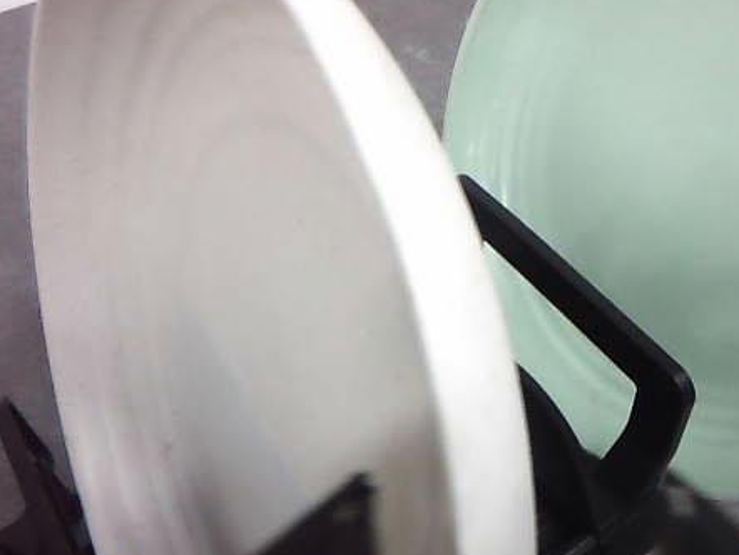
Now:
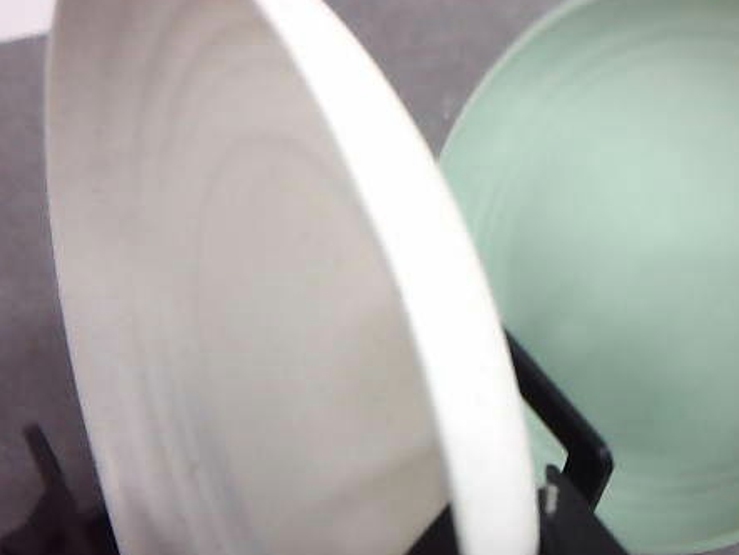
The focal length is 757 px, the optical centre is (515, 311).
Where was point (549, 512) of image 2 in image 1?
on the gripper
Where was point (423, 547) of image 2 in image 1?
on the gripper
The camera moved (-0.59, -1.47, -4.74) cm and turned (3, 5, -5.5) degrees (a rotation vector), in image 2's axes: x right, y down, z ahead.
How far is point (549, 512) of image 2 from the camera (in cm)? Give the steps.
Same point in image 1: it moves with the camera, so can't triangulate
Estimated depth: about 10.8 cm
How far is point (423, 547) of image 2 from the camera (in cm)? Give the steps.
Same point in image 1: it moves with the camera, so can't triangulate
Estimated depth: about 9.7 cm
